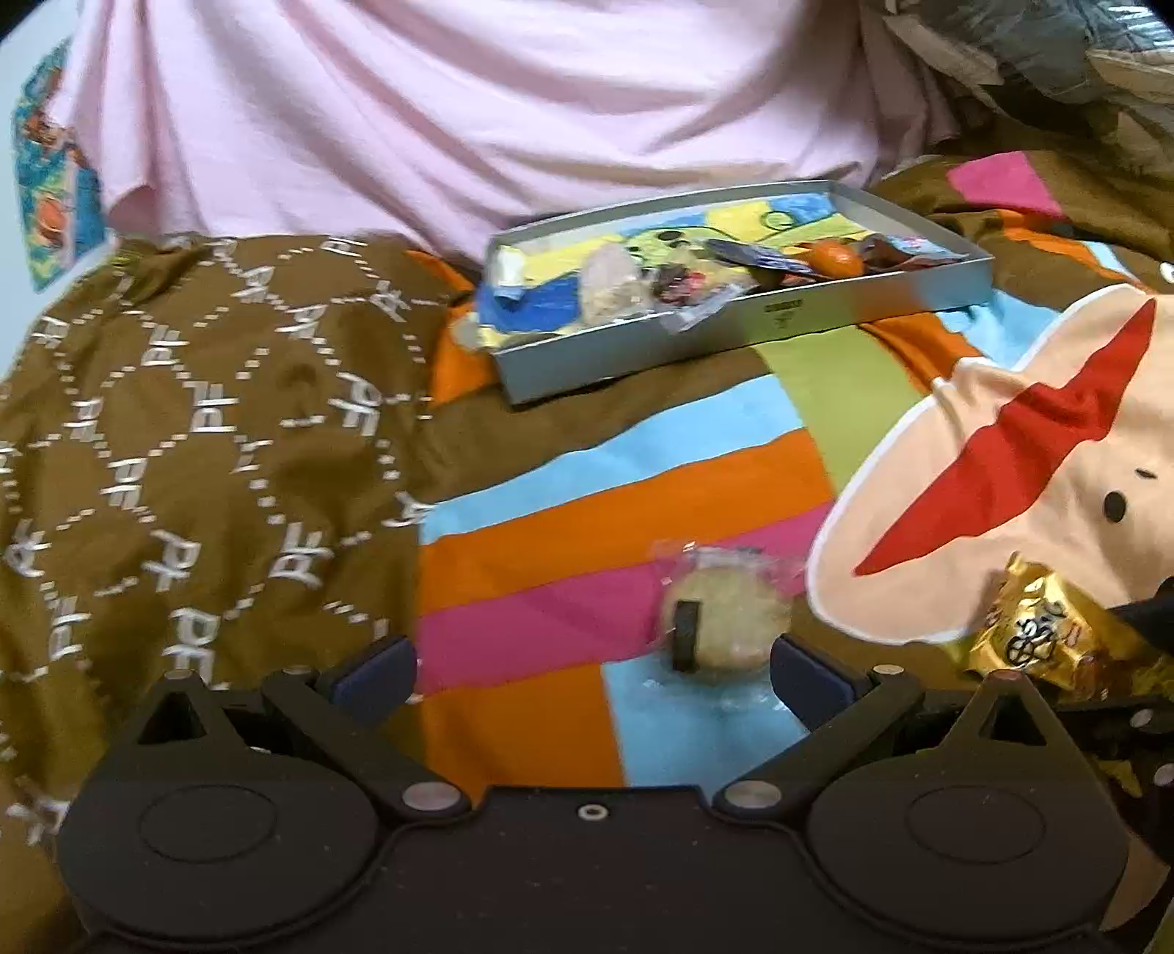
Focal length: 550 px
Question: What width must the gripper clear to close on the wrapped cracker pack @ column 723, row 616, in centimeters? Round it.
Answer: 5 cm

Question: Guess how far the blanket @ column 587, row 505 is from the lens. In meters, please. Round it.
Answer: 0.25 m

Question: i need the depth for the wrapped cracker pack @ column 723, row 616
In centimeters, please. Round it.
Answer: 19 cm

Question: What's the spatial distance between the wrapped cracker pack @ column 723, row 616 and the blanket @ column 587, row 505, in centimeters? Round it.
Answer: 9 cm

